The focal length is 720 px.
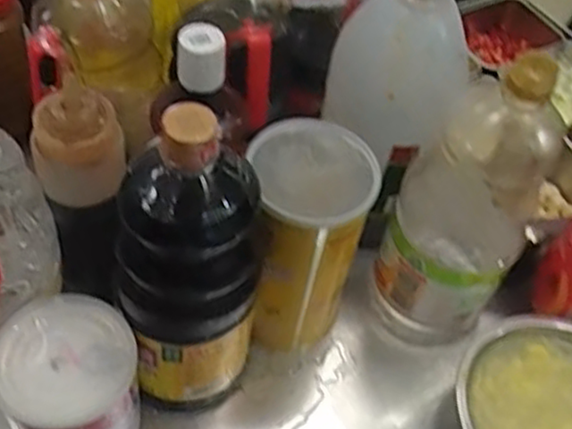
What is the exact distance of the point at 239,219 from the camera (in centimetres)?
44.9

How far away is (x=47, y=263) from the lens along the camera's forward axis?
0.556 metres

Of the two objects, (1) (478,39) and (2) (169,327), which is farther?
(1) (478,39)

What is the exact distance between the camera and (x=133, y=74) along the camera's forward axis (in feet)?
2.028

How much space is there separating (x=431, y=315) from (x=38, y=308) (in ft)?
1.104

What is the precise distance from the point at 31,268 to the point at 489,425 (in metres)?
0.386

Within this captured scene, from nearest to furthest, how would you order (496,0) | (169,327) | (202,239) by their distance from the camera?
1. (202,239)
2. (169,327)
3. (496,0)

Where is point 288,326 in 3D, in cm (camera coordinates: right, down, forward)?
(0.2, 10.0, 63.7)

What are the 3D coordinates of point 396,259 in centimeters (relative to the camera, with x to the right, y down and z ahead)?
(9.8, 4.0, 63.8)

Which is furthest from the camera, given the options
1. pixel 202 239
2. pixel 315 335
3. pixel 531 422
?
pixel 315 335

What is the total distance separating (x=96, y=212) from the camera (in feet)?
1.950

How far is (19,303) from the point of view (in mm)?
515

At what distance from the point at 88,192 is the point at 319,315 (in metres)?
0.240

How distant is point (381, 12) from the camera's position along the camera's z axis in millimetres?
580

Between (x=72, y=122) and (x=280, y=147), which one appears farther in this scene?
(x=280, y=147)

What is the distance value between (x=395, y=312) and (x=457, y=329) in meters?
0.059

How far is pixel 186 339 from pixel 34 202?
152 mm

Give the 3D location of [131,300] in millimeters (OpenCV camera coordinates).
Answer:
(-111, 62, 511)

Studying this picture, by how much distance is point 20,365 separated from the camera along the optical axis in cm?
49.2

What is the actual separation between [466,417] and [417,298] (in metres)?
0.106

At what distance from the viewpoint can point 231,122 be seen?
0.545 m

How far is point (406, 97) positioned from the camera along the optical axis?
571 mm
